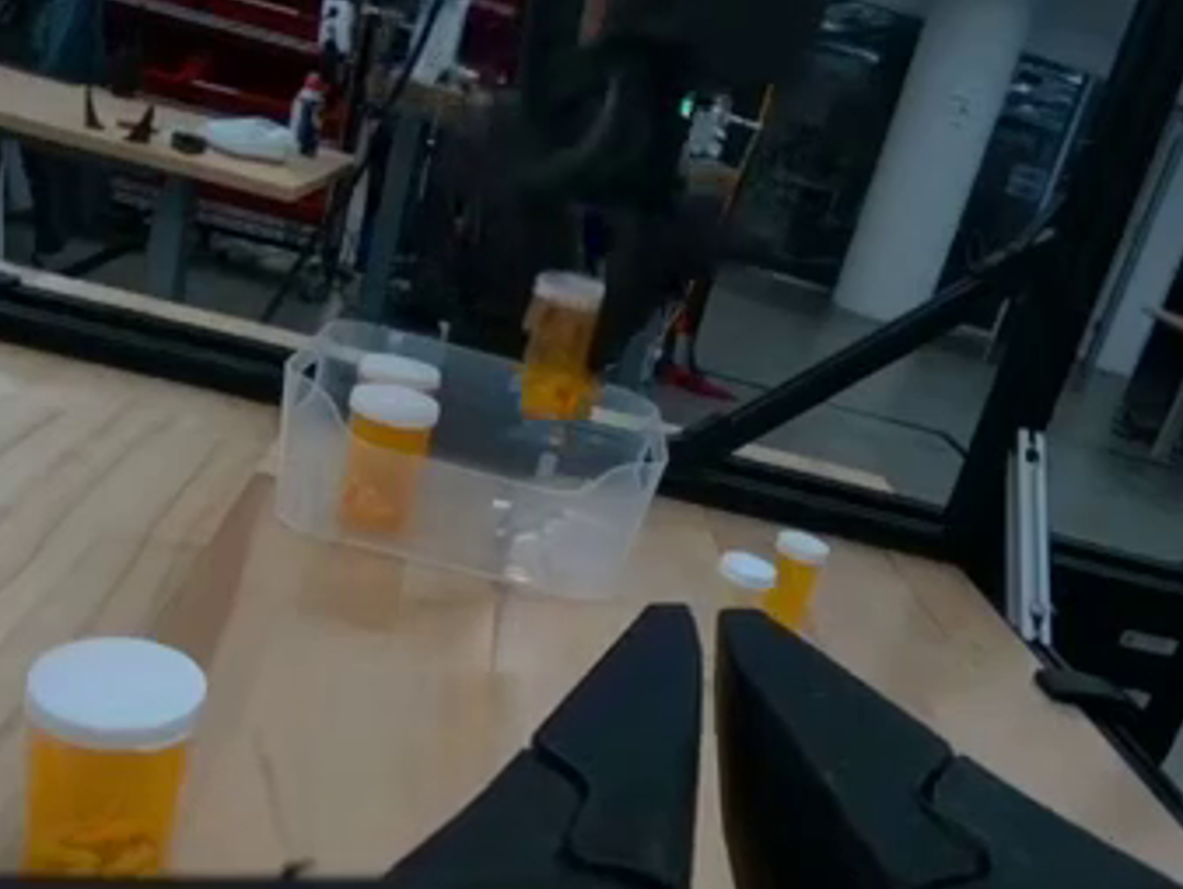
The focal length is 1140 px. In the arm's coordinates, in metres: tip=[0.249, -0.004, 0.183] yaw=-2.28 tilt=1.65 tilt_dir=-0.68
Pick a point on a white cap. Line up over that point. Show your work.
White cap: at (120, 691)
Going straight down, the gripper lands: below the image
Gap right in the image ≈ -0.113 m
Gap up in the image ≈ 0.167 m
Image right, in the arm's axes = (cos(yaw), sin(yaw)) = (cos(-2.28), sin(-2.28)) = (-0.651, -0.759)
Image up, in the arm's axes = (-sin(yaw), cos(yaw)) = (0.759, -0.651)
Move = gap right × image right + gap up × image up = -0.113 × (-0.651, -0.759) + 0.167 × (0.759, -0.651) = (0.200, -0.023) m
Target = tip + move = (0.249, -0.004) + (0.200, -0.023) = (0.449, -0.027) m
Distance to move = √(0.200² + (-0.023)²) = 0.201 m
Lined up before the move (within 0.02 m)? 0.201 ≥ 0.02, so no
